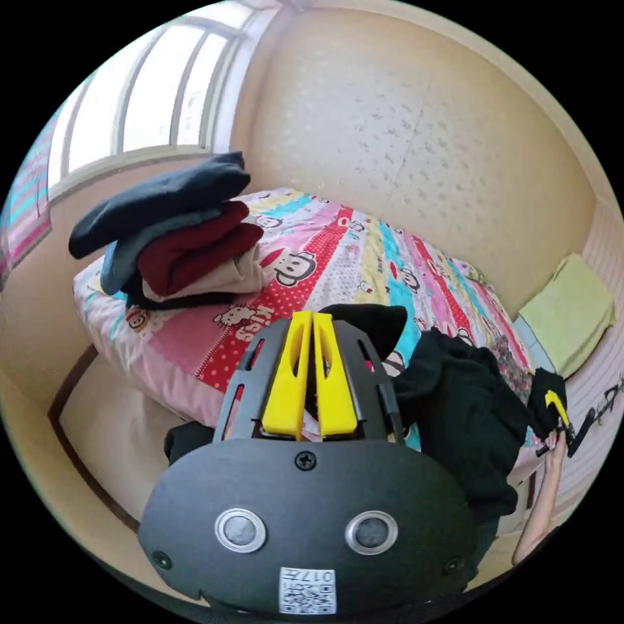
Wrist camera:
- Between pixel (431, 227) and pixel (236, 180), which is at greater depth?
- Pixel (431, 227)
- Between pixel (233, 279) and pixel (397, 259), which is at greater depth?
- Pixel (397, 259)
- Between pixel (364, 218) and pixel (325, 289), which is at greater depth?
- Pixel (364, 218)
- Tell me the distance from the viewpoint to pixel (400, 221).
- Around 146.6 centimeters
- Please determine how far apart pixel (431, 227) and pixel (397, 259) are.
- Around 94.8 centimeters
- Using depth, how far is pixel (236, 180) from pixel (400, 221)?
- Around 169.4 centimeters
